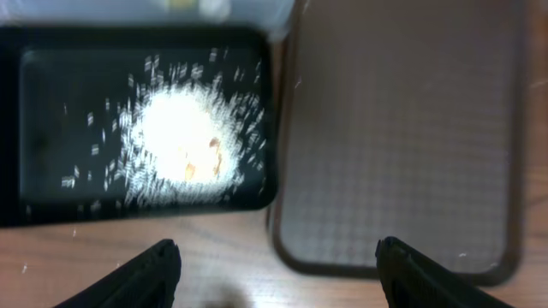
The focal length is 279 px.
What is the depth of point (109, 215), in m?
0.283
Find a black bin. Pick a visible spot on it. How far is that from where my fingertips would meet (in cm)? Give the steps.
Where the fingertips would meet: at (273, 253), depth ~ 9.5 cm
Black bin: at (51, 136), depth ~ 28.4 cm
Forward = object depth - fingertip depth = 28.4 - 9.5 = 18.9 cm
Right of the fingertips ~ -23.0 cm
Down from the fingertips ~ -5.2 cm
Distance = sqrt(forward**2 + right**2 + down**2) = sqrt(18.9**2 + (-23.0)**2 + (-5.2)**2) = 30.2 cm
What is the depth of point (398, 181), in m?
0.321
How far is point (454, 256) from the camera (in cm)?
32.3
